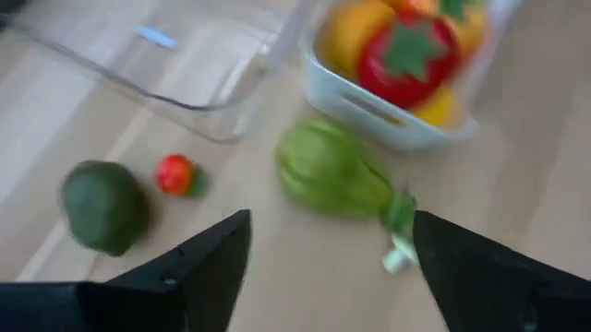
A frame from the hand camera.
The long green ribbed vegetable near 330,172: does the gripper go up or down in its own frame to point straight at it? Move the gripper down.
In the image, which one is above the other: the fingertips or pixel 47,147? Pixel 47,147 appears above the fingertips in the image.
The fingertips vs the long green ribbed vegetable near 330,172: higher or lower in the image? In the image, the fingertips appear lower than the long green ribbed vegetable near 330,172.
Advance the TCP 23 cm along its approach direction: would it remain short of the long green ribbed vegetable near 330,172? no
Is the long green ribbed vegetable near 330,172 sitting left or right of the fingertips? My answer: right.
